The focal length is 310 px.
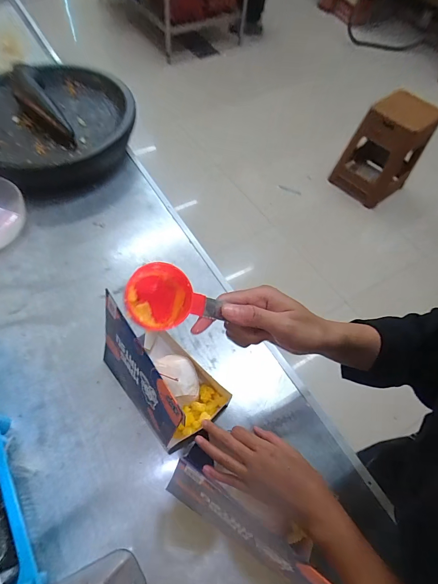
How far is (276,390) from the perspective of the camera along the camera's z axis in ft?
1.490

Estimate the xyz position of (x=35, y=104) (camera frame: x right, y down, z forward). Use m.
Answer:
(-0.396, -0.387, 0.696)

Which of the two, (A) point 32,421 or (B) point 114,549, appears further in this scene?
(A) point 32,421

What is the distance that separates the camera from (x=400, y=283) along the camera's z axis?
1.862 meters

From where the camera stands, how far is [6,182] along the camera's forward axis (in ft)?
1.918

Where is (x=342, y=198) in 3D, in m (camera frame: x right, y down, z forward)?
(0.705, -0.507, 1.985)

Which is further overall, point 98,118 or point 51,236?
point 98,118

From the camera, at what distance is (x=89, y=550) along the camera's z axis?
0.313 meters

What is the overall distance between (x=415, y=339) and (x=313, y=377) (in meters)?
0.135

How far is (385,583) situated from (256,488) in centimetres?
13.5

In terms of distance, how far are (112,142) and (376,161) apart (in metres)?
1.657

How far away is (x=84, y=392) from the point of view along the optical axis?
0.422 metres

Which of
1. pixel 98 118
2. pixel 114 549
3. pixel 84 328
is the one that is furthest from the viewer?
pixel 98 118

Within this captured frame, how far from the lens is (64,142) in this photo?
2.183 feet

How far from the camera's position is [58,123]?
2.259 feet

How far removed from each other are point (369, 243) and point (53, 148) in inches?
70.20

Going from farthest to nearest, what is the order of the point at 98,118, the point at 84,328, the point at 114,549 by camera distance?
the point at 98,118 > the point at 84,328 > the point at 114,549

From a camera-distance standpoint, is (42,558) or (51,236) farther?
(51,236)

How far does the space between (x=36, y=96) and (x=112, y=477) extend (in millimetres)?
781

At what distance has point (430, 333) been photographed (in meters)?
0.408

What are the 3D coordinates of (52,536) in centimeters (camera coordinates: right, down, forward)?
(-20.5, 30.1, 31.6)

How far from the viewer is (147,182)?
0.686m

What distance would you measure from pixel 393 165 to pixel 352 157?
21.6 cm
